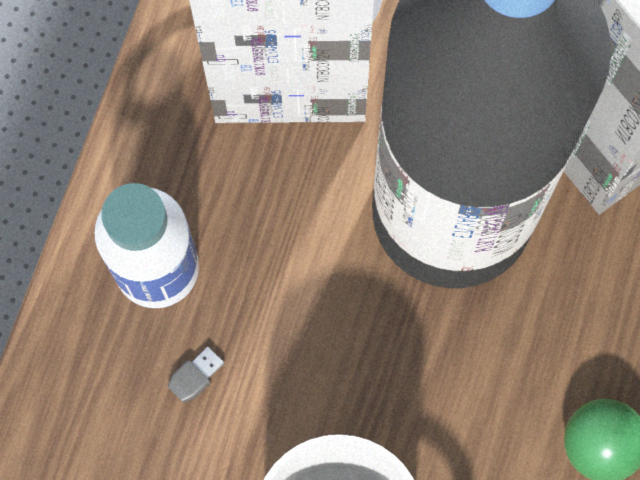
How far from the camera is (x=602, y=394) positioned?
2.636ft

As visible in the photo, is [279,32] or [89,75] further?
[89,75]

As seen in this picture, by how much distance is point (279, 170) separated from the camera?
0.836m

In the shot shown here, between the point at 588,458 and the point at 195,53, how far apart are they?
1.011 ft

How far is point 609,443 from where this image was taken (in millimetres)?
755

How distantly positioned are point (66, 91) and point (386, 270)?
947 millimetres

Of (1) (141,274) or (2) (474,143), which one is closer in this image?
(2) (474,143)

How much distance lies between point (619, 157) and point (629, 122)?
41 millimetres

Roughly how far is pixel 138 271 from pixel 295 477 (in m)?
0.131

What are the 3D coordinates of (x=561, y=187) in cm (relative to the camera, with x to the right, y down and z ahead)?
(13.1, -2.9, 83.3)

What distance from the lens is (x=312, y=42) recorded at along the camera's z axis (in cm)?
73.2

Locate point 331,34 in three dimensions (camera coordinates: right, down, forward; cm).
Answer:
(0.5, -9.7, 72.3)

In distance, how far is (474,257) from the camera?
754 mm

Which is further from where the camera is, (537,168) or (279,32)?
(279,32)

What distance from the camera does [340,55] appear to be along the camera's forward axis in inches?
29.46

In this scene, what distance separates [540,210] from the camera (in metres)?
0.727

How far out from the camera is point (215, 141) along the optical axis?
84.1 cm

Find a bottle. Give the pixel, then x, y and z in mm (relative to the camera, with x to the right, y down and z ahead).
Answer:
[147,245], at (-82, 3, 727)
